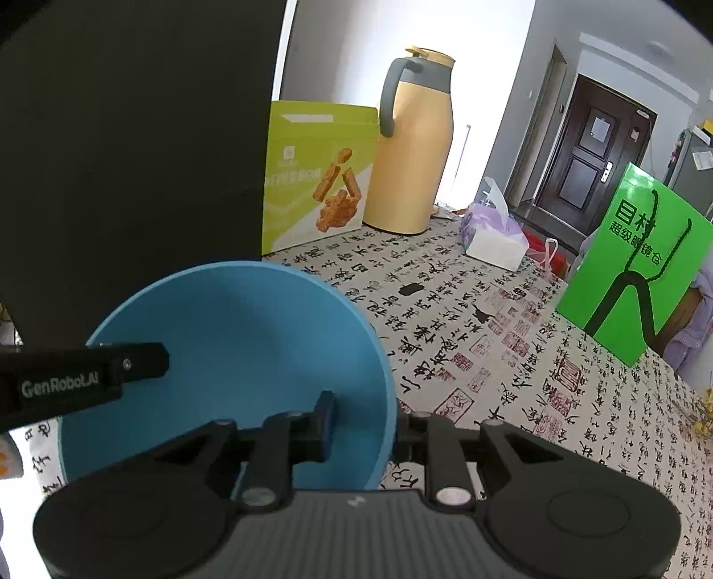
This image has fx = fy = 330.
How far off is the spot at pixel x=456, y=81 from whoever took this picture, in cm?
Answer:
220.8 centimetres.
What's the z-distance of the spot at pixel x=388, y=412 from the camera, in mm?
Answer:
105 millimetres.
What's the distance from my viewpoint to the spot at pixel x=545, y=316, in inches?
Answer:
18.2 inches.
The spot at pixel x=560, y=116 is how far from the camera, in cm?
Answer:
317.4 centimetres.
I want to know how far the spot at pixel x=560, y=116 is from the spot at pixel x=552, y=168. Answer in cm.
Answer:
81.3 centimetres.
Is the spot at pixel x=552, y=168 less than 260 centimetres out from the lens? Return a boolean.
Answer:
False
